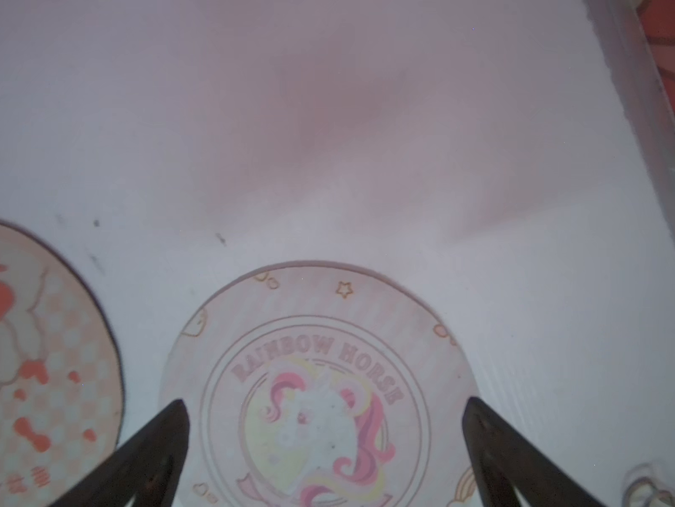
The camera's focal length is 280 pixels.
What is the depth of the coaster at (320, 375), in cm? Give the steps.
Actual span ≈ 17.3 cm
Edge pixels: (162, 384), (475, 384)
Apparent span = 475 − 162 = 313 px
Distance from the camera = focal length × actual span / apparent span = 280 × 17.3 / 313 = 15.5 cm
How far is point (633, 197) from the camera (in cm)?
13.5
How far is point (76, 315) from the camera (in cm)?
16.3
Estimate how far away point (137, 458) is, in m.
0.066
